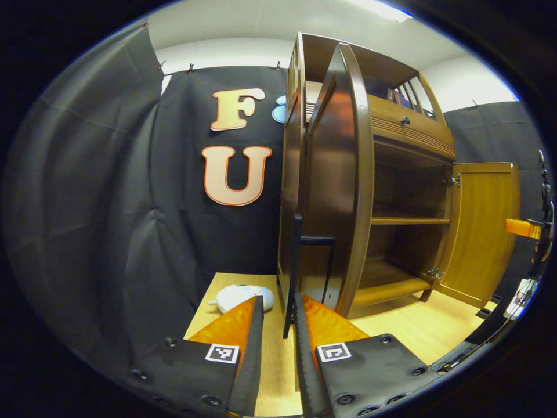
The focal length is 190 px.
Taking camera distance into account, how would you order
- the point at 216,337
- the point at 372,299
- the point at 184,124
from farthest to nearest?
1. the point at 184,124
2. the point at 372,299
3. the point at 216,337

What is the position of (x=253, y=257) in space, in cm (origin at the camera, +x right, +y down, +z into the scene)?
(-13.6, 29.8, 96.9)

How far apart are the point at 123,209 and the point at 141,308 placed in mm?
531

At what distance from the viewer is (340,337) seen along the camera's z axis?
0.244 feet

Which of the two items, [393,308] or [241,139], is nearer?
[393,308]

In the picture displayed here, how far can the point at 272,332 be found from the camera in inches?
16.36

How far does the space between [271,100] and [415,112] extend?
73.2 cm

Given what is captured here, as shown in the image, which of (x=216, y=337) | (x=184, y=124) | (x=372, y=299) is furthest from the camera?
(x=184, y=124)

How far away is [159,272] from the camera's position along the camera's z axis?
73.6cm

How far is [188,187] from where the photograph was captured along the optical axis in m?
0.856

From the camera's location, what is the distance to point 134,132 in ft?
1.995

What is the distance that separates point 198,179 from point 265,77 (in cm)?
78.9

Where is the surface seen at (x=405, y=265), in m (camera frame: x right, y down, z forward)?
(0.591, 0.290, 0.676)

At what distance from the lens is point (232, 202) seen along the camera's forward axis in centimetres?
89.5

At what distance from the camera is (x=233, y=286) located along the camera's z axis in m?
0.566

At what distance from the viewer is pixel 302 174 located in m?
0.369

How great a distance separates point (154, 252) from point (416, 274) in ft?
3.964

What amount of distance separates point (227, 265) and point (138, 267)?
48.9cm

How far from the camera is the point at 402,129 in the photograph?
1.287 ft

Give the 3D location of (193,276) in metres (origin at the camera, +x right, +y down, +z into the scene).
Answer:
(-0.494, 0.442, 0.936)

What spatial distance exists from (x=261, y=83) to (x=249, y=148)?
49.2cm

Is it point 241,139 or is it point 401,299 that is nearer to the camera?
point 401,299
